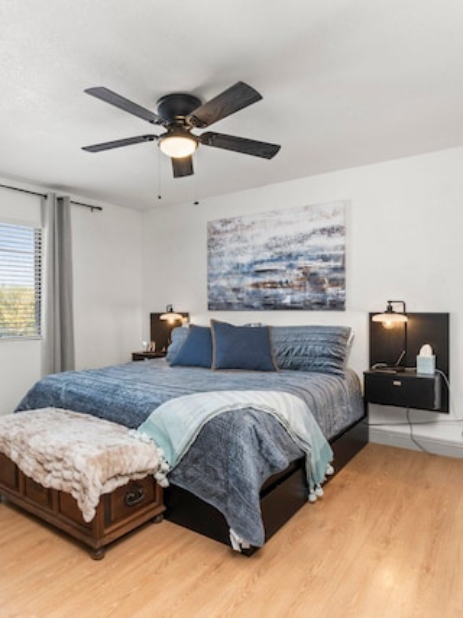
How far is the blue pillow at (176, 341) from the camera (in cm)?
424.6
